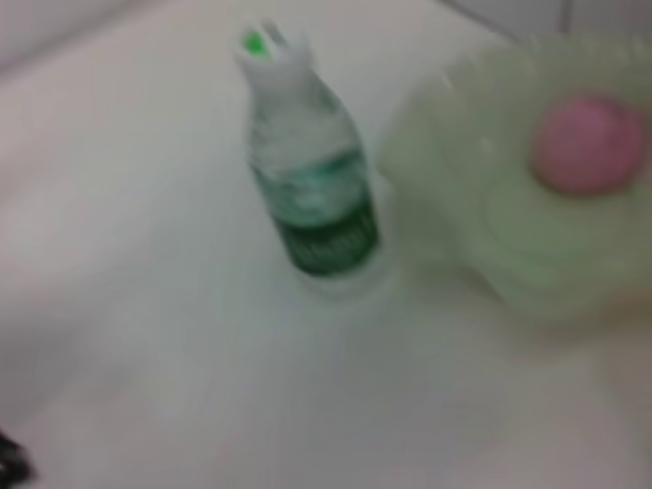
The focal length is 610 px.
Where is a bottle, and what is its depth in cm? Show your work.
Pixel: (307, 153)
Opposite edges: (256, 178), (358, 136)
Span in pixels = √((358 - 256)² + (178 - 136)²) = 110 px
Physical span ≈ 5.7 cm
Distance = focal length · physical span / span in pixels = 610 · 5.7 / 110 = 31.6 cm
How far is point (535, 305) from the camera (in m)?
0.36
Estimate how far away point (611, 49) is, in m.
0.40
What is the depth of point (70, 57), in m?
0.64
